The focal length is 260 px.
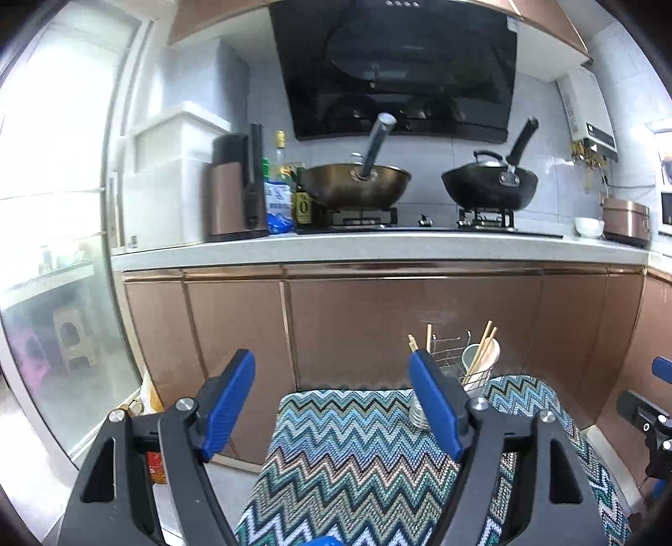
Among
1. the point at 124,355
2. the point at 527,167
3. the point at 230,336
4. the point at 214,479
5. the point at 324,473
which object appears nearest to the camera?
the point at 324,473

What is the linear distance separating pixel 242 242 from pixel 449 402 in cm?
48.6

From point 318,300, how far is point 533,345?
0.533 m

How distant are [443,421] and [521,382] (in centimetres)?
57.8

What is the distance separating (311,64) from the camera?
646 mm

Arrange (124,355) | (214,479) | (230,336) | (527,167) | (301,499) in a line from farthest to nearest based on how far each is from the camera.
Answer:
(527,167) > (124,355) > (214,479) > (230,336) > (301,499)

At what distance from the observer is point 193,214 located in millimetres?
531

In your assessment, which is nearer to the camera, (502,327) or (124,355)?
(502,327)

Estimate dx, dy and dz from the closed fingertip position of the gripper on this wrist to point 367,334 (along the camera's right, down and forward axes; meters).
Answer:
(0.071, 0.070, 0.385)

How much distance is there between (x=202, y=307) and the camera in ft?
1.810

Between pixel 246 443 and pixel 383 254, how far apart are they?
0.698m

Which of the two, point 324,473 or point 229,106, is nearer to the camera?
point 324,473

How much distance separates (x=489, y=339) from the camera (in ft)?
1.213

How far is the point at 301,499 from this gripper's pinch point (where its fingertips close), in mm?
324

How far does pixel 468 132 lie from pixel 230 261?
999 millimetres

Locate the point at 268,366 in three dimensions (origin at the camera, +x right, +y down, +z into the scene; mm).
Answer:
(-151, 196, 569)

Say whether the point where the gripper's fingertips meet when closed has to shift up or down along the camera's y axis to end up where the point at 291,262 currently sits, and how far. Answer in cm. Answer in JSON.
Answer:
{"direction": "up", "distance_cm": 7.5}

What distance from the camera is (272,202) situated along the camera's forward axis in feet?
2.272

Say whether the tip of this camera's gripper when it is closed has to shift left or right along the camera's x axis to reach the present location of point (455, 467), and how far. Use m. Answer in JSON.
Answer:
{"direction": "right", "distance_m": 0.199}

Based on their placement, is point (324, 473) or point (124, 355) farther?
point (124, 355)

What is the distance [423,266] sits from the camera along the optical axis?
464mm

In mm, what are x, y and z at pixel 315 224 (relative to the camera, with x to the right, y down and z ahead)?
(-65, -223, 970)

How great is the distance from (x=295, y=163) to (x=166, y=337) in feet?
2.668

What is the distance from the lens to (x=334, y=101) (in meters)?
0.782

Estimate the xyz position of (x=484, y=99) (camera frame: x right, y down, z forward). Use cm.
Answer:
(58.1, -70.0, 66.9)

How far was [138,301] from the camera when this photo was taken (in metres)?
0.583

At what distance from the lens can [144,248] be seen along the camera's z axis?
1.763 feet
